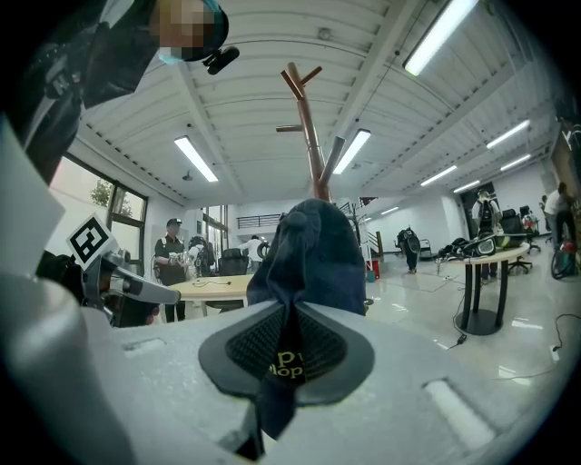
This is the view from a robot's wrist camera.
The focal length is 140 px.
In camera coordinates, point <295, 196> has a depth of 4.028 meters.
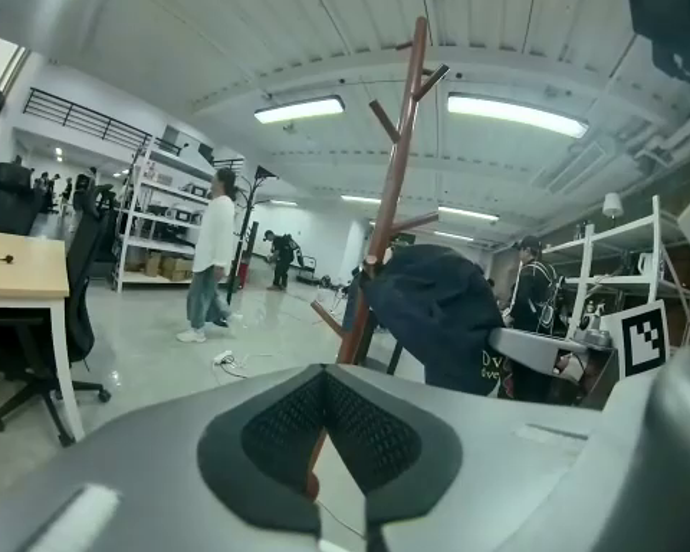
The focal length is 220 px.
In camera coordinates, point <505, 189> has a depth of 3.254 meters.
